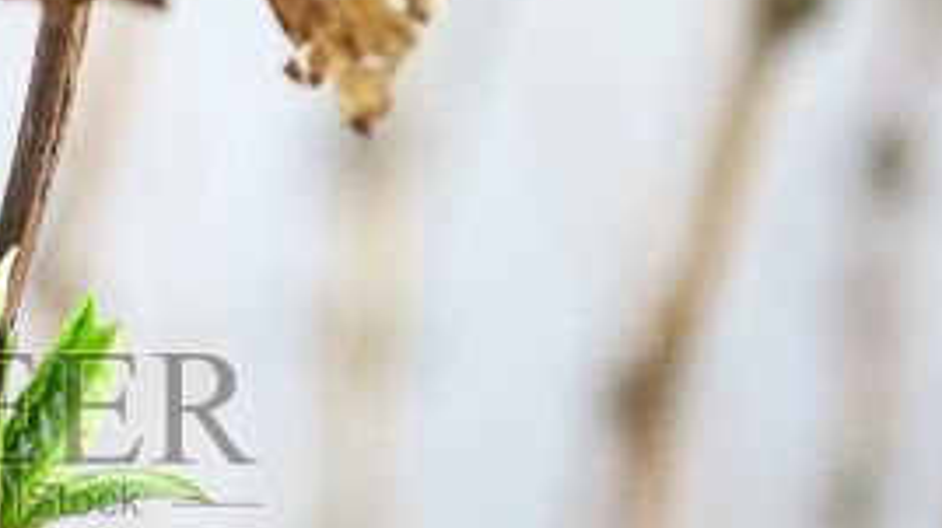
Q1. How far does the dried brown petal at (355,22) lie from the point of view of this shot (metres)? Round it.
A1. 0.30 metres

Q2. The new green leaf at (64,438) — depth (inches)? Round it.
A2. 12 inches

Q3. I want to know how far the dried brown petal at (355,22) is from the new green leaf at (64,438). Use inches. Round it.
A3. 2 inches

